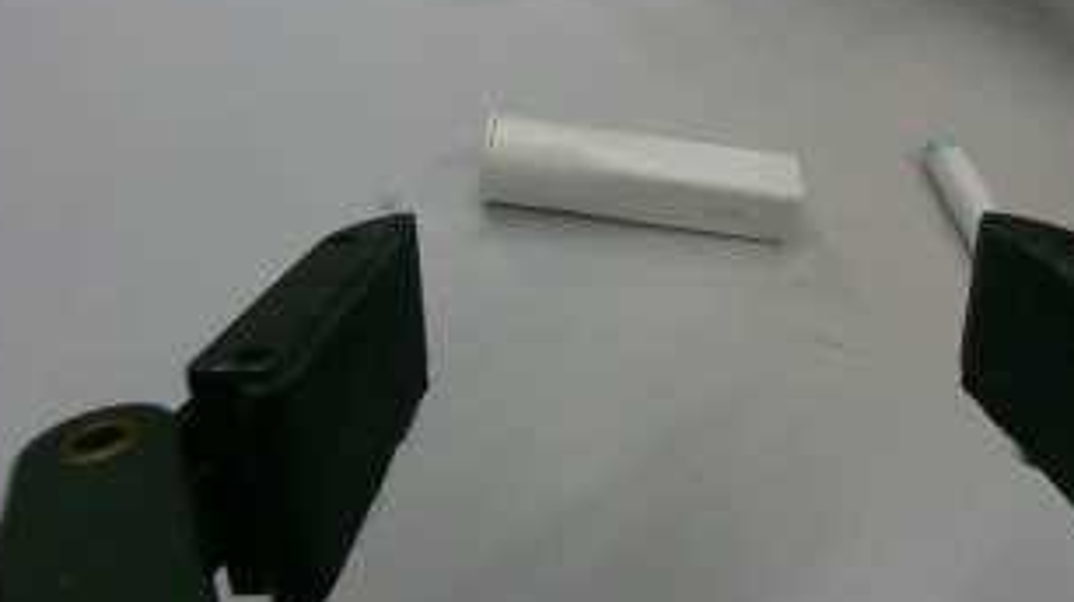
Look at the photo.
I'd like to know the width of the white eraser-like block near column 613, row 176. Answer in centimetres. 2.2 cm
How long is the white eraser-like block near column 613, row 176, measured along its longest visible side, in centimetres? 8.5 cm
